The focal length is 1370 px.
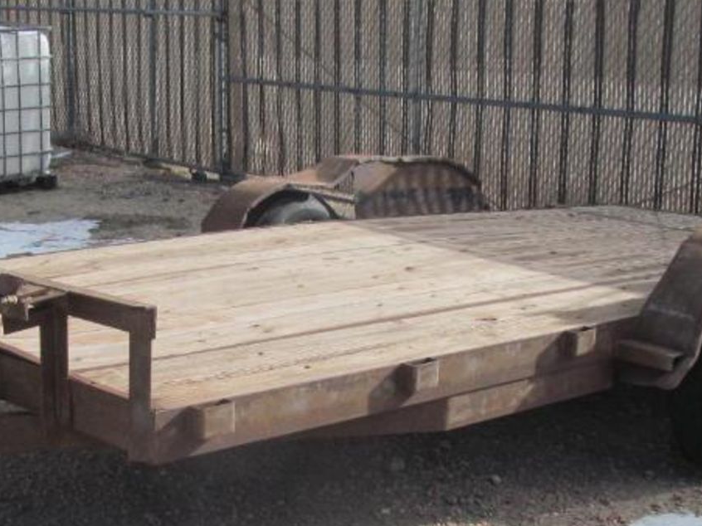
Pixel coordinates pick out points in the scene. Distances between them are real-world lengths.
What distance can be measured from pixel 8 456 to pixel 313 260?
1726mm

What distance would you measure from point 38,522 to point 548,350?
2.08 metres

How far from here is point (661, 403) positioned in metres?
6.93

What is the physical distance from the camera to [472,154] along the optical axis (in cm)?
1170

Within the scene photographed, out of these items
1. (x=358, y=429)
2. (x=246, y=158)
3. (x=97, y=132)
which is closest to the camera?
(x=358, y=429)

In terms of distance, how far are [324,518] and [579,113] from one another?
5968 millimetres

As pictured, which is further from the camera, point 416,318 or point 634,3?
point 634,3

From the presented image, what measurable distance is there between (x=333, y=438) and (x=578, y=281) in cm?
163

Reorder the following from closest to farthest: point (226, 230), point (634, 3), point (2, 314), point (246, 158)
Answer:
point (2, 314) < point (226, 230) < point (634, 3) < point (246, 158)

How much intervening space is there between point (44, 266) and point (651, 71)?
5412 millimetres

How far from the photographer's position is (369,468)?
19.2 feet

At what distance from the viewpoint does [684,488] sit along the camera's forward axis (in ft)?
19.3

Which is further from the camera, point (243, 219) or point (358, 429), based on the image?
point (243, 219)

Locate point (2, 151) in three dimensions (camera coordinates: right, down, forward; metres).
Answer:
(-3.79, -1.22, 14.76)

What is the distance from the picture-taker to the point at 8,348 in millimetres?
4624

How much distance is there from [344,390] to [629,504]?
1740 millimetres

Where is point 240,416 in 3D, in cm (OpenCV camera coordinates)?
(-34, 47, 416)

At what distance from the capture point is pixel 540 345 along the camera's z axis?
5185 mm

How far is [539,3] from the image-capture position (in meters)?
10.9

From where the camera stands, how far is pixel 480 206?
9.56 meters

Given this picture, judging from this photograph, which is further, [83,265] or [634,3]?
[634,3]

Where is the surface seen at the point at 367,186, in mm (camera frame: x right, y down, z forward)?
(98, -487, 8828)

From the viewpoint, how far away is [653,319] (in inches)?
218
